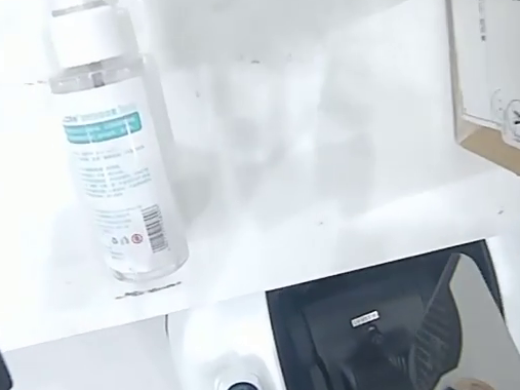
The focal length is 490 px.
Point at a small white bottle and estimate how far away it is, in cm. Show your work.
Pixel: (110, 119)
Edges: (59, 117), (148, 94)
Apparent span = sqrt((148 - 59)^2 + (117 - 94)^2) = 92 px
True span: about 3.6 cm
Depth = focal length * true span / apparent span = 490 * 3.6 / 92 = 19.2 cm
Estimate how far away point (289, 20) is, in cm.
21.5
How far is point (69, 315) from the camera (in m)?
0.273
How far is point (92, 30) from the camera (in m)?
0.184
